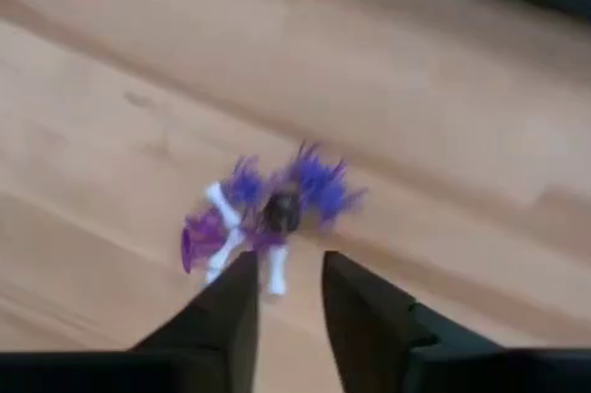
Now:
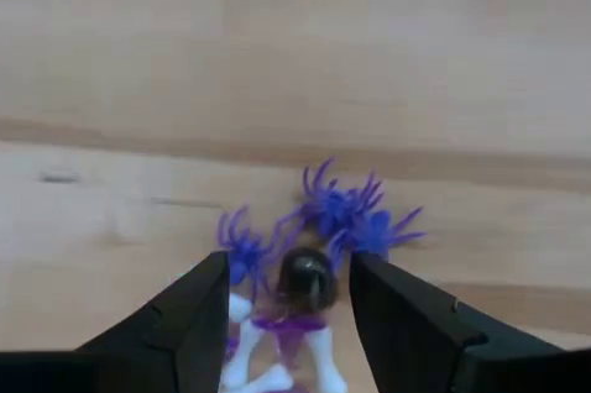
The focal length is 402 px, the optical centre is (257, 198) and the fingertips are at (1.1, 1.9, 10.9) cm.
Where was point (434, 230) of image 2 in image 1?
[371, 207]
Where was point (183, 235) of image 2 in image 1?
[210, 160]
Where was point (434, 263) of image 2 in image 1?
[364, 227]
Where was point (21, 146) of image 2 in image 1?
[117, 73]
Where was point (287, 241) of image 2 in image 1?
[277, 185]
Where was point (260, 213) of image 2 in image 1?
[265, 162]
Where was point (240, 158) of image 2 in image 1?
[263, 124]
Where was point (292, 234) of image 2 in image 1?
[281, 181]
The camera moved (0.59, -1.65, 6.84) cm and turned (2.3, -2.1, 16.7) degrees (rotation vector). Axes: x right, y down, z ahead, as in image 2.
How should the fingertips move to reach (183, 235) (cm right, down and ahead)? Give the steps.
Match in image 1: (210, 160)
Lens distortion: small
With the camera's turn undone = (210, 160) rotated by (-2.3, 2.1, -16.7) degrees = (218, 189)
Disparity in y = 189 - 235 = -46 px
Pixels from centre = 189 - 198 = -9 px
Depth = (focal length · move down - pixels from centre · move ahead) / disparity = (402 · (-1.65) - (-9) · 6.84) / (-46) = (-663.3 - (-61.56)) / (-46) = -601.74 / (-46) = 13.1 cm
Right of the camera = (x - centre x) · depth / focal length = (183 - 257) · 13.1 / 402 = -2.4 cm
Down from the camera = (y - centre y) · depth / focal length = (235 - 198) · 13.1 / 402 = 1.2 cm
From the fingertips = (right, down, depth) - fingertips = (-2.4, 1.2, 13.1) - (1.1, 1.9, 10.9) = (-3.5, -0.7, 2.2) cm
Would the fingertips close on that exact spot? no
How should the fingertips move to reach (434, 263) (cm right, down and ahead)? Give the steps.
Match in image 1: (364, 227)
Lens distortion: small
With the camera's turn undone = (364, 227) rotated by (-2.3, 2.1, -16.7) degrees = (386, 209)
Disparity in y = 209 - 263 = -54 px
Pixels from centre = 209 - 198 = 11 px
Depth = (focal length · move down - pixels from centre · move ahead) / disparity = (402 · (-1.65) - 11 · 6.84) / (-54) = (-663.3 - 75.24) / (-54) = -738.54 / (-54) = 13.7 cm
Right of the camera = (x - centre x) · depth / focal length = (434 - 257) · 13.7 / 402 = 6.0 cm
Down from the camera = (y - centre y) · depth / focal length = (263 - 198) · 13.7 / 402 = 2.2 cm
From the fingertips = (right, down, depth) - fingertips = (6.0, 2.2, 13.7) - (1.1, 1.9, 10.9) = (4.9, 0.3, 2.8) cm
Would the fingertips close on that exact spot? no
